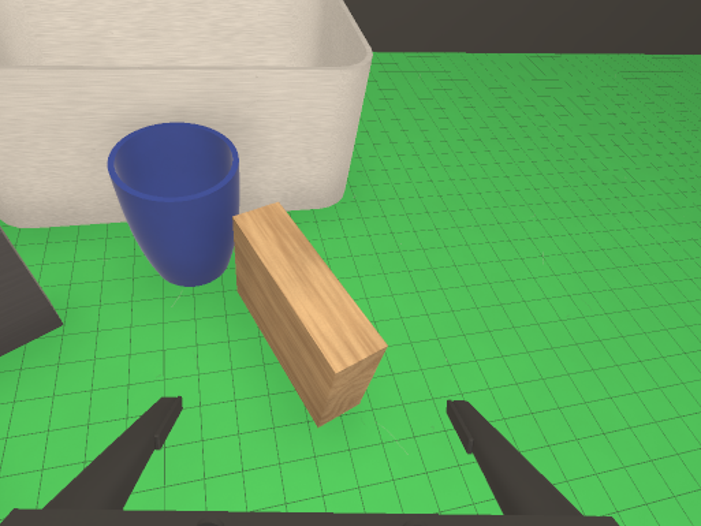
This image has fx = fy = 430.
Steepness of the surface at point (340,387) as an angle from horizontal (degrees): 90
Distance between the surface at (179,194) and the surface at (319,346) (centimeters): 17.2
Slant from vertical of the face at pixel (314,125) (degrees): 0
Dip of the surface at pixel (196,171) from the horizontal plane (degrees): 87
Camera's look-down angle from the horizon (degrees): 49
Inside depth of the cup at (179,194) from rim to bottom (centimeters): 8.1
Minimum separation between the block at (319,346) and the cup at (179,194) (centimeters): 0.9
